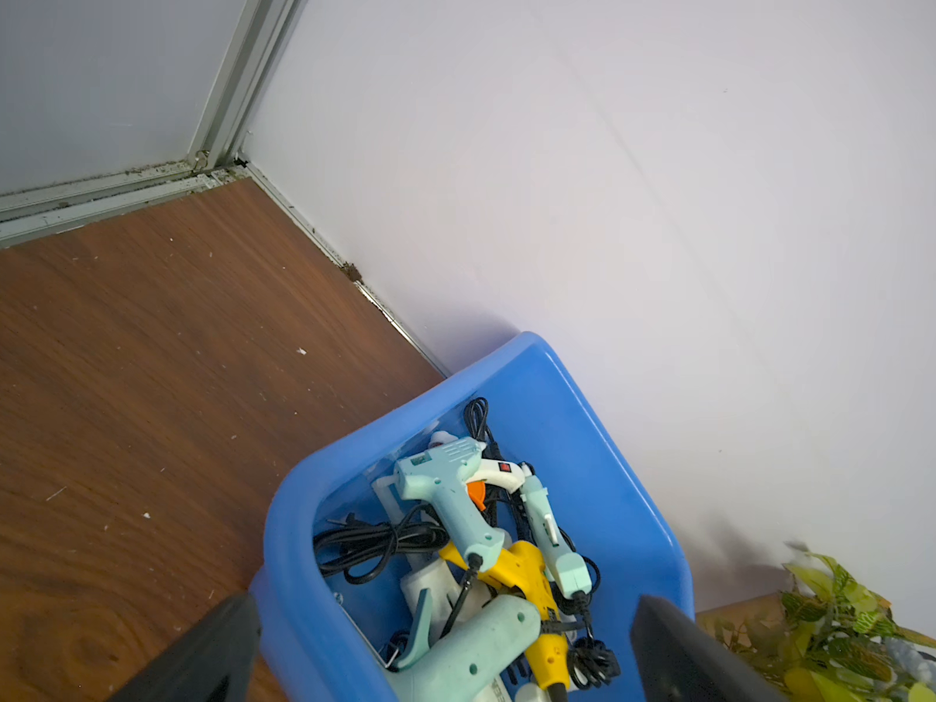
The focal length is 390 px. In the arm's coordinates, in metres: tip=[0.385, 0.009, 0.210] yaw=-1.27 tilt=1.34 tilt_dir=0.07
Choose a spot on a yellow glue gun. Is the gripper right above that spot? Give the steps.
Yellow glue gun: pixel (520, 566)
Spot straight below the gripper: below the picture
Error right in the picture ≈ 0.212 m
Error up in the picture ≈ 0.096 m
Picture right, in the arm's axes = (cos(yaw), sin(yaw)) = (cos(-1.27), sin(-1.27)) = (0.296, -0.955)
Picture up, in the arm's axes = (-sin(yaw), cos(yaw)) = (0.955, 0.296)
Move = error right * picture right + error up * picture up = 0.212 * (0.296, -0.955) + 0.096 * (0.955, 0.296) = (0.154, -0.174) m
Goal = tip + move = (0.385, 0.009) + (0.154, -0.174) = (0.539, -0.165) m
Distance to move = sqrt(0.154^2 + (-0.174)^2) = 0.232 m
Lined up (within 0.02 m)? 0.232 >= 0.02, so no
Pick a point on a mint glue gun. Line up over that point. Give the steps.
Mint glue gun: pixel (434, 474)
Spot straight below the gripper: below the picture
Error right in the picture ≈ 0.127 m
Error up in the picture ≈ 0.151 m
Picture right, in the arm's axes = (cos(yaw), sin(yaw)) = (cos(-1.27), sin(-1.27)) = (0.296, -0.955)
Picture up, in the arm's axes = (-sin(yaw), cos(yaw)) = (0.955, 0.296)
Move = error right * picture right + error up * picture up = 0.127 * (0.296, -0.955) + 0.151 * (0.955, 0.296) = (0.182, -0.077) m
Goal = tip + move = (0.385, 0.009) + (0.182, -0.077) = (0.567, -0.068) m
Distance to move = sqrt(0.182^2 + (-0.077)^2) = 0.198 m
Lined up already (within 0.02 m)? 0.198 >= 0.02, so no
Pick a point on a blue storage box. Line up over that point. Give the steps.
Blue storage box: pixel (548, 430)
Spot straight below the gripper: below the picture
Error right in the picture ≈ 0.286 m
Error up in the picture ≈ 0.260 m
Picture right, in the arm's axes = (cos(yaw), sin(yaw)) = (cos(-1.27), sin(-1.27)) = (0.296, -0.955)
Picture up, in the arm's axes = (-sin(yaw), cos(yaw)) = (0.955, 0.296)
Move = error right * picture right + error up * picture up = 0.286 * (0.296, -0.955) + 0.260 * (0.955, 0.296) = (0.333, -0.196) m
Goal = tip + move = (0.385, 0.009) + (0.333, -0.196) = (0.718, -0.187) m
Distance to move = sqrt(0.333^2 + (-0.196)^2) = 0.386 m
Lined up already (within 0.02 m)? 0.386 >= 0.02, so no
